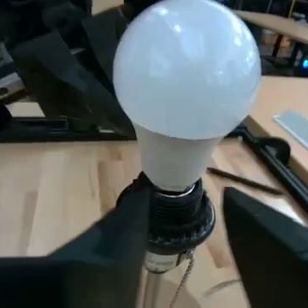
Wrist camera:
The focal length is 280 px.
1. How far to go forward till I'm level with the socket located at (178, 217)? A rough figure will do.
About 2cm
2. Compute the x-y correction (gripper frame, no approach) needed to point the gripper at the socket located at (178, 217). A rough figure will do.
Left by 1cm / down by 2cm
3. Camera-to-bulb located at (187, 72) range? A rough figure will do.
About 9cm
